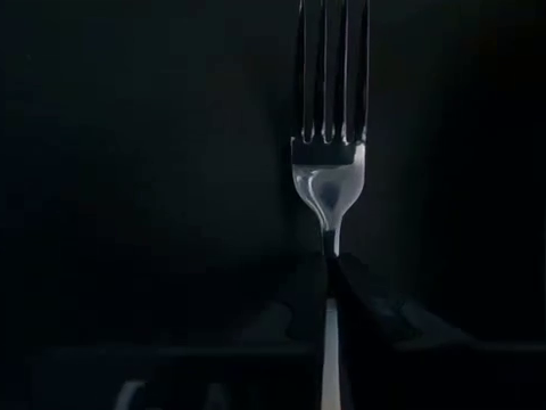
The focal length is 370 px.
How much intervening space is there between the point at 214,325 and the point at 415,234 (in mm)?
77

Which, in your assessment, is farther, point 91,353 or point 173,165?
point 173,165

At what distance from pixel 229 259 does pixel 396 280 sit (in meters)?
0.062

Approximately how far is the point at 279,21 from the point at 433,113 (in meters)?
0.067

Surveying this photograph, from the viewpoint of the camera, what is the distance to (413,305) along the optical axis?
0.070 metres

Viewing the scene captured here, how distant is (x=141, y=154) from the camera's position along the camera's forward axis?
8.9cm

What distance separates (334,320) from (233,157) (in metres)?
0.051

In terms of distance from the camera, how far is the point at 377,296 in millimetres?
74

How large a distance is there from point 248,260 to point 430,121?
8.6cm

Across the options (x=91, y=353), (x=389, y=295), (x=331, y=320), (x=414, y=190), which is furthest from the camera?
(x=414, y=190)

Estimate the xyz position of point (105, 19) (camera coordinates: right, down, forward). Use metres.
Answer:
(-0.038, -0.042, 0.086)

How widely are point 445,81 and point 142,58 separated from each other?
10.8 cm

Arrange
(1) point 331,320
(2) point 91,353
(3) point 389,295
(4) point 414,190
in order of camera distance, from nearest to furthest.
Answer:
(2) point 91,353 → (3) point 389,295 → (1) point 331,320 → (4) point 414,190

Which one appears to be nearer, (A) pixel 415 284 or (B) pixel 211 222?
(B) pixel 211 222

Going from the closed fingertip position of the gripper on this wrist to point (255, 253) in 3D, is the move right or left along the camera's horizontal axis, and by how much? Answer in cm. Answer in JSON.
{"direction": "left", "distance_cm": 2.3}

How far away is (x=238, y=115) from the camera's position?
0.100m

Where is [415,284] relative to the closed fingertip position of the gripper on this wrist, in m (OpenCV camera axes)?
(0.034, 0.009, 0.021)

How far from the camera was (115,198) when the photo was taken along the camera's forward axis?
0.087 m

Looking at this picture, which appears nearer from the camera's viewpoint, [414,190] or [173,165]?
[173,165]

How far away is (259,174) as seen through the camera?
0.338ft

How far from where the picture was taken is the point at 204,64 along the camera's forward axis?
0.096 metres

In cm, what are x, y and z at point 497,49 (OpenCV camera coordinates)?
(9.5, -6.6, 14.9)

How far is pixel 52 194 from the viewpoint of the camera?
8.2 centimetres

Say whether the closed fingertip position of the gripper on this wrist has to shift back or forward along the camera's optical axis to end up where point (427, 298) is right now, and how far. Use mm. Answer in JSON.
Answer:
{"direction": "forward", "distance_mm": 24}

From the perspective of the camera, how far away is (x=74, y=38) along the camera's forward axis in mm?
83

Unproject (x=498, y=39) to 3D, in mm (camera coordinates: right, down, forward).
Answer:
(96, -70, 149)

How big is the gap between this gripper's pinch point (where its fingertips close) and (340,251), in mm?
10
